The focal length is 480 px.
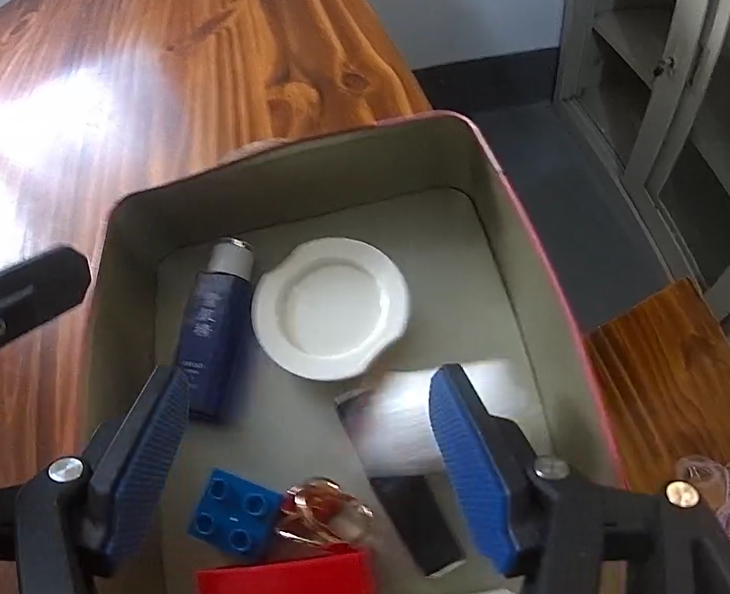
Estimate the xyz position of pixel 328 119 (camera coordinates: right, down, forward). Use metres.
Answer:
(-0.021, -0.109, 0.284)

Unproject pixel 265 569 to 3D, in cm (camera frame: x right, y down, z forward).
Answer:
(-3.2, 9.6, 14.7)

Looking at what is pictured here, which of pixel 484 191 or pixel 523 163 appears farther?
pixel 523 163

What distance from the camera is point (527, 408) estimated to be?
19.5 centimetres

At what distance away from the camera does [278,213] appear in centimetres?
24.0

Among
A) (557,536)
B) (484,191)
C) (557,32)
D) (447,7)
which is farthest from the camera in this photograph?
(557,32)

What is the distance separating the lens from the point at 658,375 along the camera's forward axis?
1.559 ft

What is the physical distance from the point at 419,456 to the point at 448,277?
3.53 inches

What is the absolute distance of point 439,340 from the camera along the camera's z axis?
0.699ft

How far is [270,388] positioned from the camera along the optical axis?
212 millimetres

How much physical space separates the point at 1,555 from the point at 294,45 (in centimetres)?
35.8

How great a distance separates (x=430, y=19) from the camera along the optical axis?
0.938 metres

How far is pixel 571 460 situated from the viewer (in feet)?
0.545

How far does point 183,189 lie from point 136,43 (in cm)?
27.9

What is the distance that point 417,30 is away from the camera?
960 millimetres

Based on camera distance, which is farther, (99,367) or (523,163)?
(523,163)

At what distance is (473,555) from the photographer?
171mm

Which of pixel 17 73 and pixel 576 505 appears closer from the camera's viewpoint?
pixel 576 505

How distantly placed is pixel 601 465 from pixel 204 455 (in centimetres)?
16.2

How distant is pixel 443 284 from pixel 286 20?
0.270 meters

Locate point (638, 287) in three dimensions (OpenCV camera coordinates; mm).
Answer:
(607, -6, 943)

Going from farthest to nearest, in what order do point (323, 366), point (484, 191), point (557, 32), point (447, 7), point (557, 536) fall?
point (557, 32) > point (447, 7) > point (484, 191) > point (323, 366) > point (557, 536)

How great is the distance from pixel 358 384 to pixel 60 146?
0.305 meters
